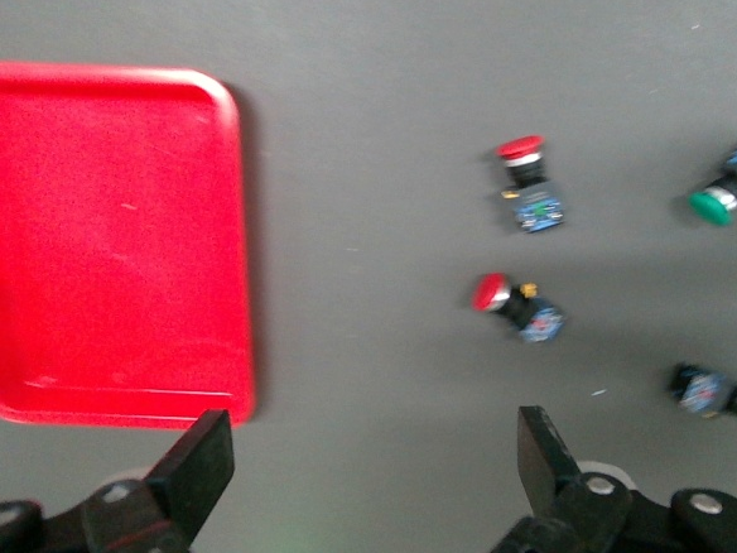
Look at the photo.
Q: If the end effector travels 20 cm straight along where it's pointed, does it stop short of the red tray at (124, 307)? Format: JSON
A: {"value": true}
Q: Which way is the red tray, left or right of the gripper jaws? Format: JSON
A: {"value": "left"}
